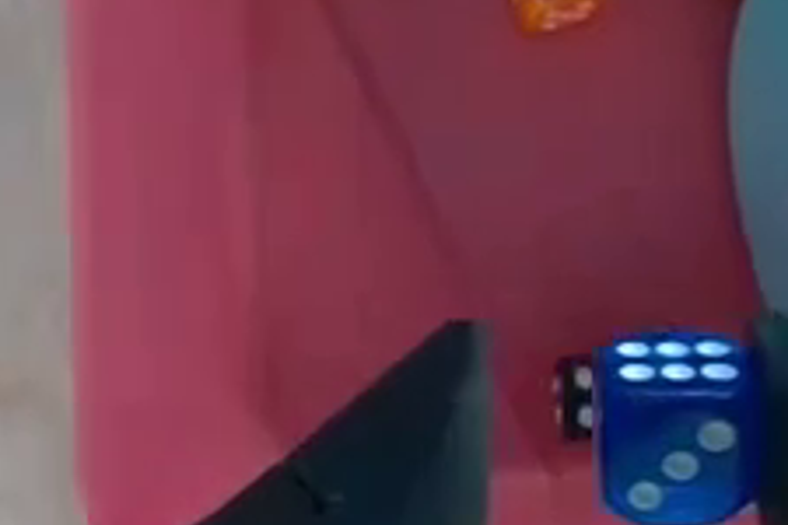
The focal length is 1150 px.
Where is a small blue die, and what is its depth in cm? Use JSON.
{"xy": [681, 379], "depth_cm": 9.9}
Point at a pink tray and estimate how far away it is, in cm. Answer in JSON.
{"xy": [369, 169], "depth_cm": 20.1}
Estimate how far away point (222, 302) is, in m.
0.195
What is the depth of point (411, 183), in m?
0.201
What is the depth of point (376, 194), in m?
0.200
